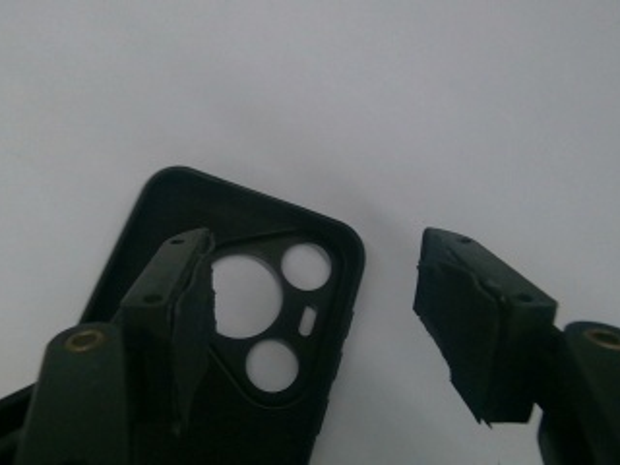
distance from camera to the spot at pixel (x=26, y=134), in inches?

5.7

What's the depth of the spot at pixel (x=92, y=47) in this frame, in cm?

16.1

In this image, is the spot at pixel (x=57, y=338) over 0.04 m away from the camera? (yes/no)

Yes

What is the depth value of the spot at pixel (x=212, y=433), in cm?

12.7

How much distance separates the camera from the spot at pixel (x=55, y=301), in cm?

13.1

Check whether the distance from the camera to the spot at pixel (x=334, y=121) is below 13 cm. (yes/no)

No

